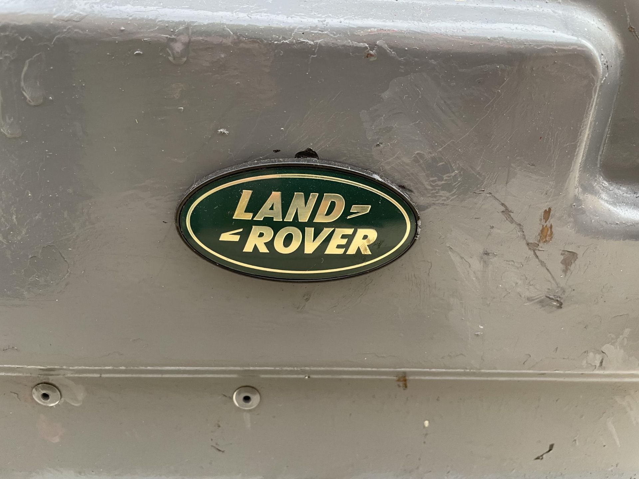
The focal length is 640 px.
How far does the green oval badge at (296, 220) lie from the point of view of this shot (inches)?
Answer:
8.9
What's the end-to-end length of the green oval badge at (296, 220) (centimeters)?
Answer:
8.6
